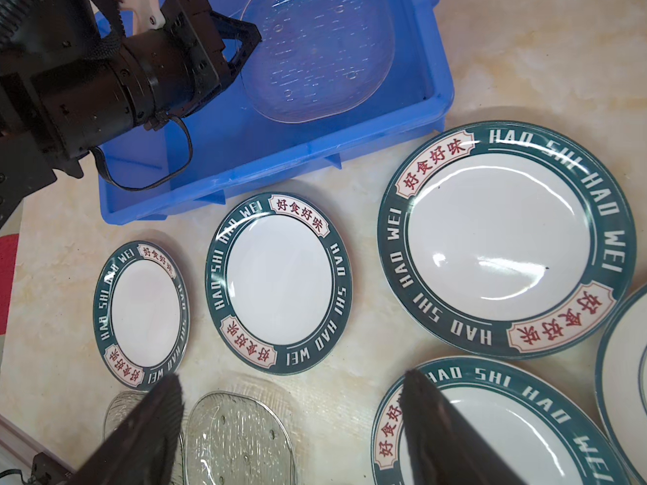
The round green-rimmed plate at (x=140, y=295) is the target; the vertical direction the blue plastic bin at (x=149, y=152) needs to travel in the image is down.
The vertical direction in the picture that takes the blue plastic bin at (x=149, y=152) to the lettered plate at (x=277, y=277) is down.
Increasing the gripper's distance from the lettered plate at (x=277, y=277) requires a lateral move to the right.
